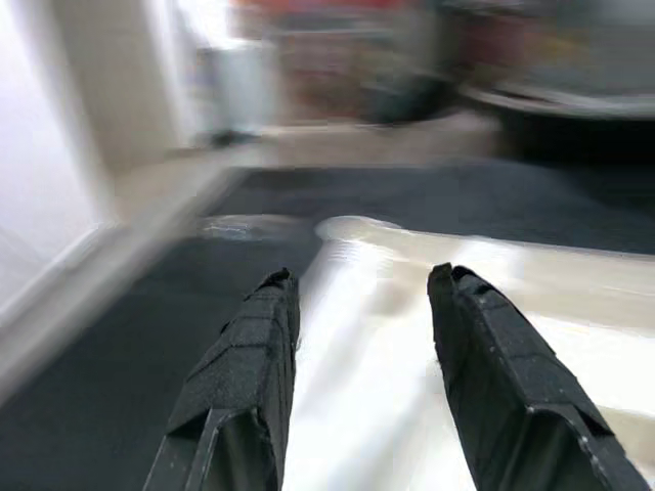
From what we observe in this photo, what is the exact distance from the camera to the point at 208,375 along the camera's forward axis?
6.6cm

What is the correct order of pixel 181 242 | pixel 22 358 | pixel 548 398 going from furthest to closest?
pixel 181 242, pixel 22 358, pixel 548 398

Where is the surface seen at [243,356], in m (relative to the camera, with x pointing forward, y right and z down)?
(0.068, -0.014, 0.019)

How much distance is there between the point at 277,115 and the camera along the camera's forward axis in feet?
3.121

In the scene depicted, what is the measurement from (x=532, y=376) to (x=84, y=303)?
1.317ft

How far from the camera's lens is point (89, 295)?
38.3 cm

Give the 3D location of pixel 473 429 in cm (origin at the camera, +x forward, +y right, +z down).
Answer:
(7.6, 2.7, 3.4)

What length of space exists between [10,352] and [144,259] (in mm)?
142

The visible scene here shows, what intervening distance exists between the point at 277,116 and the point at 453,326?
934 mm

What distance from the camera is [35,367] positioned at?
30.2cm

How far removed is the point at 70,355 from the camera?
311 millimetres

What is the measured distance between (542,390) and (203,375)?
0.052m

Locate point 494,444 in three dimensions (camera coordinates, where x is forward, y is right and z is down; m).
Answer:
(0.069, 0.028, 0.034)

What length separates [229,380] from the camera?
0.211 feet

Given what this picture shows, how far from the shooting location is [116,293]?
382mm

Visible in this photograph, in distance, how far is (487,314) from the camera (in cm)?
7.5

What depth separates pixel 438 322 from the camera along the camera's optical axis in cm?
9.3

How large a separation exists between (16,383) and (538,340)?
348mm

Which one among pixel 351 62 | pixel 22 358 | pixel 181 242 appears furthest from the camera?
pixel 351 62

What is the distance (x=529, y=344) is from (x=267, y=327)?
0.148 feet

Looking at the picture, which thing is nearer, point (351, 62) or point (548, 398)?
point (548, 398)

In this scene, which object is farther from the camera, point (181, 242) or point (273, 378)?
point (181, 242)

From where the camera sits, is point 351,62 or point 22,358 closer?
point 22,358
